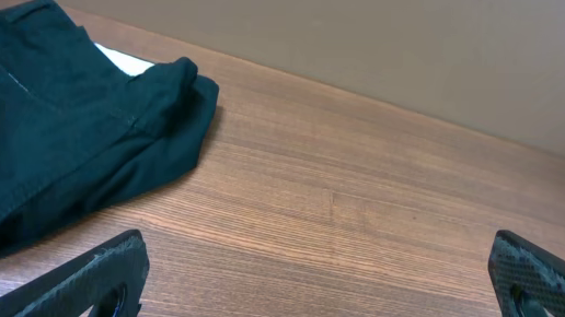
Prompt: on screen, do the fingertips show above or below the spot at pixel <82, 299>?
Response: above

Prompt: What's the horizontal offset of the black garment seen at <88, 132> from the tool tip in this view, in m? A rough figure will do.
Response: 0.19 meters to the left

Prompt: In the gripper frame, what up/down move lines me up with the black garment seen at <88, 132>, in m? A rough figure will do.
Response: 0.06 meters down

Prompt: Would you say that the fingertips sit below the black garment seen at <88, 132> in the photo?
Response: yes

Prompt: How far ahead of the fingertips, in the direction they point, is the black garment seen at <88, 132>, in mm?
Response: 185 millimeters

